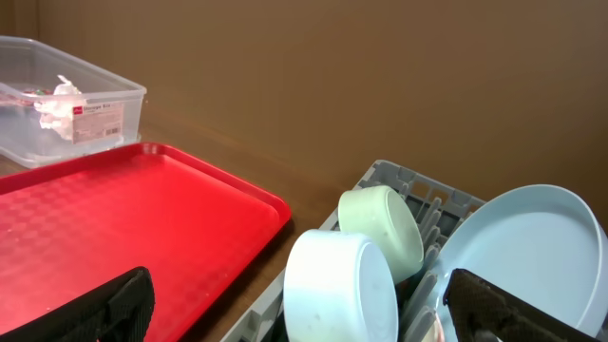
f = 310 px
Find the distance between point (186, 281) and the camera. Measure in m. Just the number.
0.318
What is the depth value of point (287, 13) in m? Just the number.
0.571
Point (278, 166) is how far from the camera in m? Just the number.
0.642
